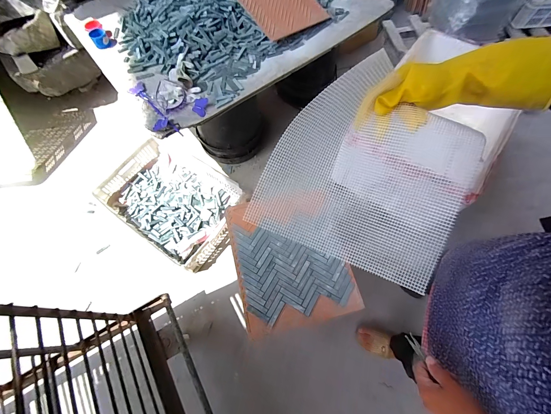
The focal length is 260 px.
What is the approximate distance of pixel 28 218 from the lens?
1.128 metres

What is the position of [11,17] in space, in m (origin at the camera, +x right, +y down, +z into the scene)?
(-1.043, -0.748, 1.027)

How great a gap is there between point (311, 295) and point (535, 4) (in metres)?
2.160

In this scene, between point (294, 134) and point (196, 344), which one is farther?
point (196, 344)

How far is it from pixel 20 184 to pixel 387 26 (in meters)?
2.180

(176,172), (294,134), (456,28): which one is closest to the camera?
(294,134)

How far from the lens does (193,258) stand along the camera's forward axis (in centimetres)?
103.4

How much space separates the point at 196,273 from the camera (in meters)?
1.148

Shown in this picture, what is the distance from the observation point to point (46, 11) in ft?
3.514

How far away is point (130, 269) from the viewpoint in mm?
1157

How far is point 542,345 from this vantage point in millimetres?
322

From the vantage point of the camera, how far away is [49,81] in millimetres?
1199

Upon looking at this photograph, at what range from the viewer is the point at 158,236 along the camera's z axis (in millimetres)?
1081

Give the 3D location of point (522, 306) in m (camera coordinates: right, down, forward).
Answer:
(0.339, 0.136, 0.356)

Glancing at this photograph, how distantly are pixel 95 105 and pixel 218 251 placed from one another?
1035mm

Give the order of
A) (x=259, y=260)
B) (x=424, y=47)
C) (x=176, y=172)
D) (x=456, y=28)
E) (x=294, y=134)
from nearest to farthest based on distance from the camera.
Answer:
1. (x=294, y=134)
2. (x=259, y=260)
3. (x=424, y=47)
4. (x=176, y=172)
5. (x=456, y=28)

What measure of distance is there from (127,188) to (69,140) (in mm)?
437

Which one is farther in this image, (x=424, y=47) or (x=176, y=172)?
(x=176, y=172)

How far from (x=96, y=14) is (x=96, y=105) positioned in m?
0.482

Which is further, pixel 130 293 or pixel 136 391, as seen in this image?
pixel 130 293

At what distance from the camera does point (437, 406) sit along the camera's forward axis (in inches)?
15.08

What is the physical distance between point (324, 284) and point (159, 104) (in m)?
0.762

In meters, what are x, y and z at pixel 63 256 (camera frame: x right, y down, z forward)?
(-0.853, 0.200, 1.044)
